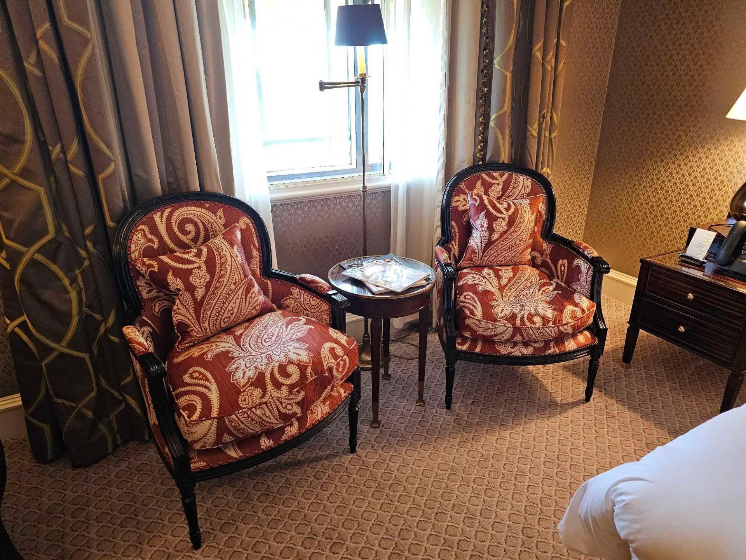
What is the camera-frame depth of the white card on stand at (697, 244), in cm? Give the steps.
Opposite edges: (705, 229), (693, 259)
Physical span across the view: about 14.6 cm
Span in the image = sqrt((705 - 693)^2 + (259 - 229)^2) = 32 px
Focal length: about 510 px
Depth = focal length * physical span / span in the image = 510 * 14.6 / 32 = 232.7 cm
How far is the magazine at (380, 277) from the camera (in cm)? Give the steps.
Opposite edges: (348, 277), (428, 271)
Physical span across the view: about 33.8 cm
Span in the image = sqrt((428 - 348)^2 + (277 - 271)^2) = 80 px
Depth = focal length * physical span / span in the image = 510 * 33.8 / 80 = 215.5 cm
